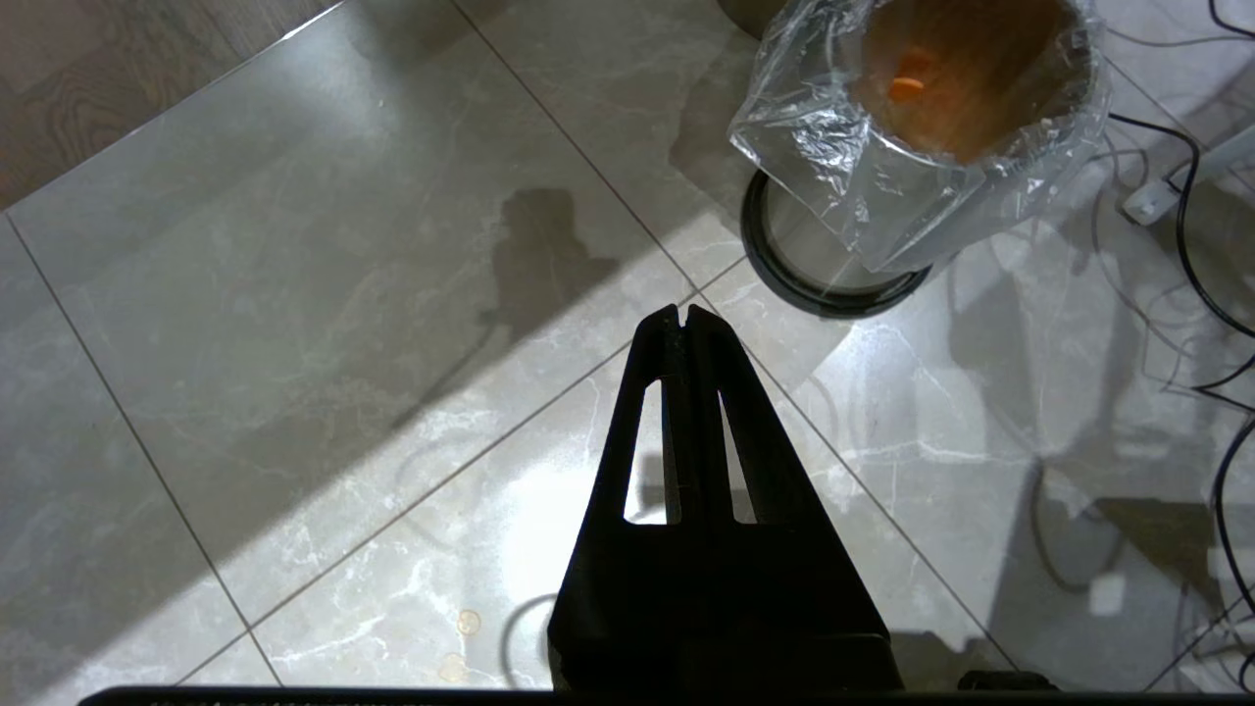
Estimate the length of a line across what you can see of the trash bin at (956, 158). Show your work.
Real span ≈ 23.4 cm
Endpoints: (750, 158), (1086, 158)
Apparent span = 1086 − 750 = 336 px
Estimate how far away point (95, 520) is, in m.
0.691
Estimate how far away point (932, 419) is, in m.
0.704
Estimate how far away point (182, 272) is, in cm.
75.8
